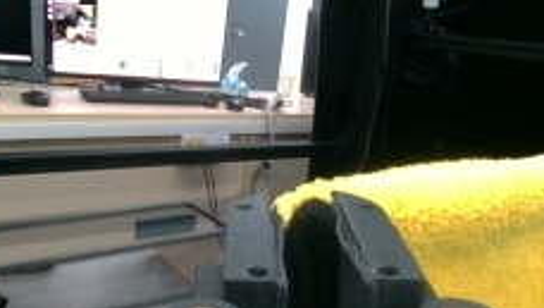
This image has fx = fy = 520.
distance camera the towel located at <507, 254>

Measured from the camera, the towel located at <507, 254> is 0.153m away.

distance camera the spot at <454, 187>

Measured from the camera, the spot at <454, 187> is 0.136m away.

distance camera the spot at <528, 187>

Measured from the camera, the spot at <528, 187> is 0.153m away.

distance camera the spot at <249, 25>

Measured from the camera, the spot at <249, 25> is 4.990m away.

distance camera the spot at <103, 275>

Measured from the camera, the spot at <103, 275> is 1.969m away.

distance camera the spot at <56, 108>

Measured from the camera, the spot at <56, 108> is 1.370m away.

